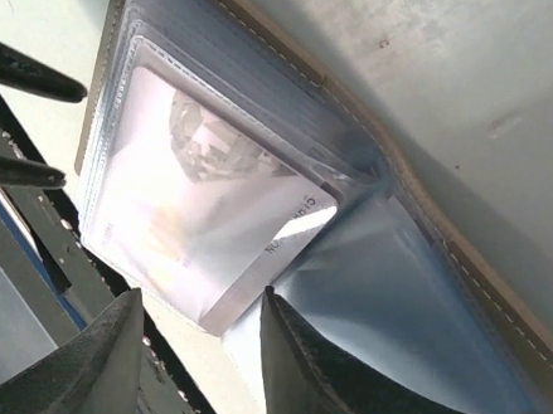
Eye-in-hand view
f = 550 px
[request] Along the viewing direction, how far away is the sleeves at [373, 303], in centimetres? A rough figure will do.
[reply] 13 cm
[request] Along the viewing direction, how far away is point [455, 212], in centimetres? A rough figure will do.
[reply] 12 cm
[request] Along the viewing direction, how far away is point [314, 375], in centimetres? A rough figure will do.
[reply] 9 cm
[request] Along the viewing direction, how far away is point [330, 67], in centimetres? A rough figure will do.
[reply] 12 cm
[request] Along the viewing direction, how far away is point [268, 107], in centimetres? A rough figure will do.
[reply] 11 cm
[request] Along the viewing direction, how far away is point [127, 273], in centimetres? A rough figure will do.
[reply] 18 cm
